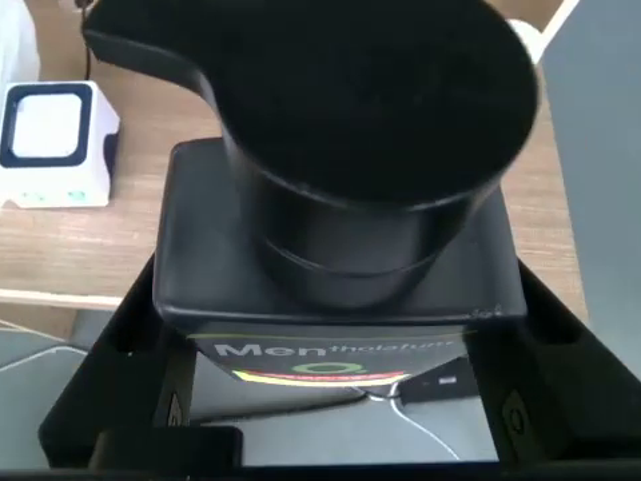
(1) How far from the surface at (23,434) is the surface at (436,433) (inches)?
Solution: Approx. 39.5 in
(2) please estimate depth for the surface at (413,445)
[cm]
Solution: Approx. 108.7 cm
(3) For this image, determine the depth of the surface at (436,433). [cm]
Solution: Approx. 110.1 cm
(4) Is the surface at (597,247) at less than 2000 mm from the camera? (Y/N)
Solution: Y
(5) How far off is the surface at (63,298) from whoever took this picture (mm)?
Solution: Approx. 413 mm
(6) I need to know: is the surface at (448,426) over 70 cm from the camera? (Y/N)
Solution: Y
